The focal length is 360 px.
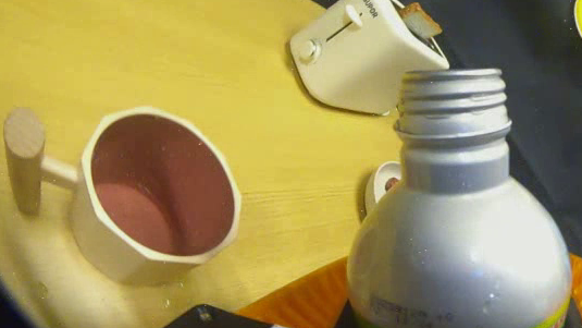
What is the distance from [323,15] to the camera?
0.436 meters

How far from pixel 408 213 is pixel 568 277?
0.170ft

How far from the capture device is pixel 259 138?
372mm

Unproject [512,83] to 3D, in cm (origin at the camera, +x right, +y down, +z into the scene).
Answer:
(44.4, -18.6, 60.3)

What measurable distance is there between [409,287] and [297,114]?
371 mm

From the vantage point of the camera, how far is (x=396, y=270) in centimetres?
8.3

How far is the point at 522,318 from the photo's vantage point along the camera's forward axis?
0.222 ft

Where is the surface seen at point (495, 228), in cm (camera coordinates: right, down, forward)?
(4.6, 1.9, 7.3)

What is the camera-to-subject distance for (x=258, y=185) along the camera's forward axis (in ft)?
1.098

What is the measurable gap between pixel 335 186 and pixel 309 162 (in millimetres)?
42

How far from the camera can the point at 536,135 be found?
0.575 m

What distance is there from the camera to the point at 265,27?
1.607 ft

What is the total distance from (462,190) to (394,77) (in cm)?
40.4

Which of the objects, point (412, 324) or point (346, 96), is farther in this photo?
point (346, 96)

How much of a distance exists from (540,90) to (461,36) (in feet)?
0.764

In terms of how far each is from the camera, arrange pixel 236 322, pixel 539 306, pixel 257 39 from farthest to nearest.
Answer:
pixel 257 39 → pixel 236 322 → pixel 539 306

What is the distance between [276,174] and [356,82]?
0.176 metres

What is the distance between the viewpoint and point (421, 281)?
0.078 m

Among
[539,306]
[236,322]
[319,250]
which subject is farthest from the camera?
[319,250]

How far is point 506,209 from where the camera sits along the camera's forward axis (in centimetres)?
7.5

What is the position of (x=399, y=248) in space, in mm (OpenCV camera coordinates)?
(25, 25, 84)

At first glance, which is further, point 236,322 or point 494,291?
point 236,322

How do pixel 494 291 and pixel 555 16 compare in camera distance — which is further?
pixel 555 16
